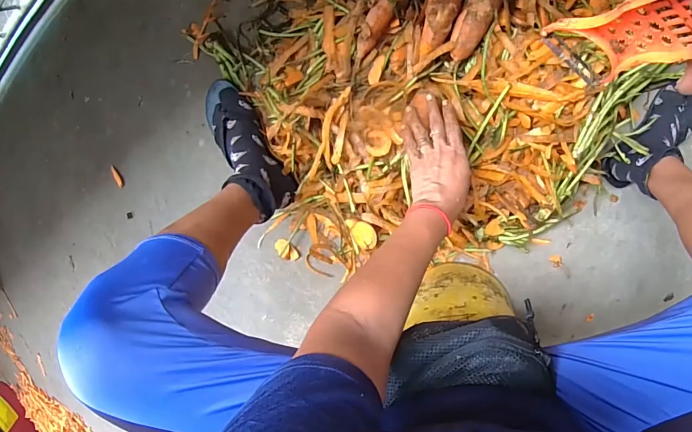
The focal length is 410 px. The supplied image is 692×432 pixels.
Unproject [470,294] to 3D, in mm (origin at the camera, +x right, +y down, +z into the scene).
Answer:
(201, 127, 634)

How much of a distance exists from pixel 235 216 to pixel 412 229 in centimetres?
25.0

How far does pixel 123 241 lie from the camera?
2.969 feet

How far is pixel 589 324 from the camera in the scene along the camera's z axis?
2.421 feet

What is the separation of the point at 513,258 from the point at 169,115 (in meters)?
0.747

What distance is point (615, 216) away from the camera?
64.5 cm

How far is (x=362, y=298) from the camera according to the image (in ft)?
1.152

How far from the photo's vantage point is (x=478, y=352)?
35.3 cm

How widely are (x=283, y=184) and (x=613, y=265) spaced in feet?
2.129

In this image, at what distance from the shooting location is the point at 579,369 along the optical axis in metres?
0.346

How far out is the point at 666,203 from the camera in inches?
16.61

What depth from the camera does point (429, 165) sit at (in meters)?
0.510

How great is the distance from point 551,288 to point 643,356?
0.452 meters

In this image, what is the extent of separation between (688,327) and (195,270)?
50.9cm

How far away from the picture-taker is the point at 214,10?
0.674 meters

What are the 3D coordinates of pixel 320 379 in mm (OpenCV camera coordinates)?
(-19, 98, 235)

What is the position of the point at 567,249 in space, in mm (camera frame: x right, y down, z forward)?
(419, 57, 694)
